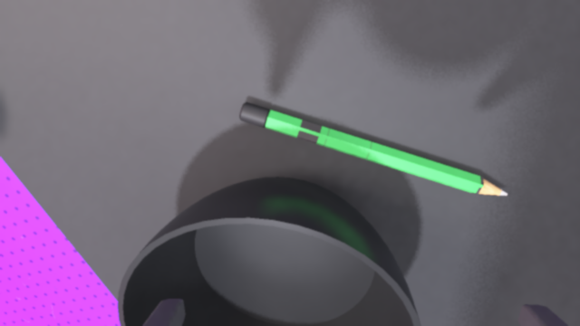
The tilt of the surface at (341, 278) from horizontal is 0°.
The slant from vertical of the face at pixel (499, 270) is 90°.
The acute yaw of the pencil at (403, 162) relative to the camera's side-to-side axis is 16°.
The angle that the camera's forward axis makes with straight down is 26°.
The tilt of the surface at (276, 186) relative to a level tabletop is 76°.
